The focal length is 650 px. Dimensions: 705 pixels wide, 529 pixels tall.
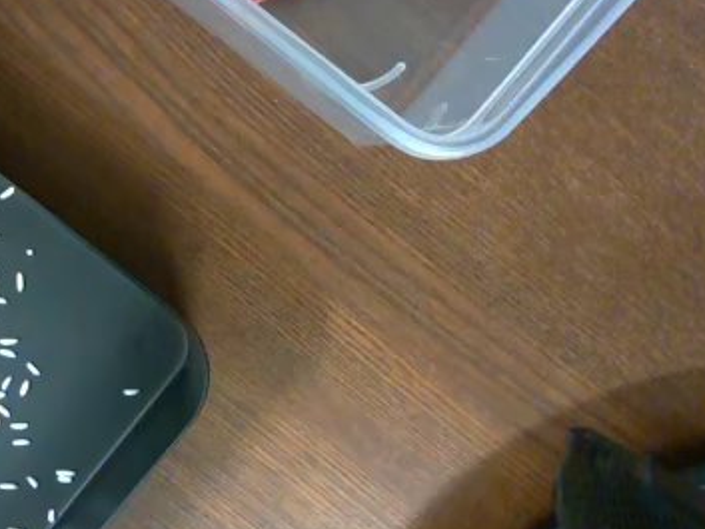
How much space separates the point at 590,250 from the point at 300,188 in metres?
0.12

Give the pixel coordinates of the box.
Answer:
(486, 98)

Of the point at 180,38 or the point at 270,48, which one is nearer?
the point at 270,48

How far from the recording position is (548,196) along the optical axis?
10.37 inches

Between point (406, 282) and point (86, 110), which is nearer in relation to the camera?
point (86, 110)

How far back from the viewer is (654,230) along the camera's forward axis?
27.2 centimetres

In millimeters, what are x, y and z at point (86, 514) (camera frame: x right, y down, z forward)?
(-99, 94, 234)

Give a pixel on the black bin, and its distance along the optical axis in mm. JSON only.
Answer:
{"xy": [130, 326], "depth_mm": 234}

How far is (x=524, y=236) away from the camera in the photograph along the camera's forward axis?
263mm

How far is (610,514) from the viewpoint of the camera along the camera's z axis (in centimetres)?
9.0

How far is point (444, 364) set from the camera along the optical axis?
26.2 cm

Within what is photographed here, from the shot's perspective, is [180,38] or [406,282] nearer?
[180,38]

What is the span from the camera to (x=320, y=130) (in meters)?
0.25

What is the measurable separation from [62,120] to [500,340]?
0.19m

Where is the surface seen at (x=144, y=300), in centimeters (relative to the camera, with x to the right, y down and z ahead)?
(-7.7, 1.3, 23.4)

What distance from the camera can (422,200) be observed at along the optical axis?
0.26m

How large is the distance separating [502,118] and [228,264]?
0.406ft

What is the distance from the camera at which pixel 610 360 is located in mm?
274

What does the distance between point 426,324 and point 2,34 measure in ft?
0.64
